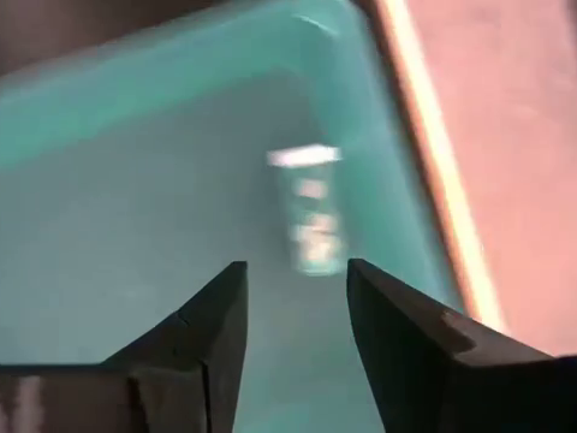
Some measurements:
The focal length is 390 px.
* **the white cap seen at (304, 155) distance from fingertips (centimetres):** 10.6
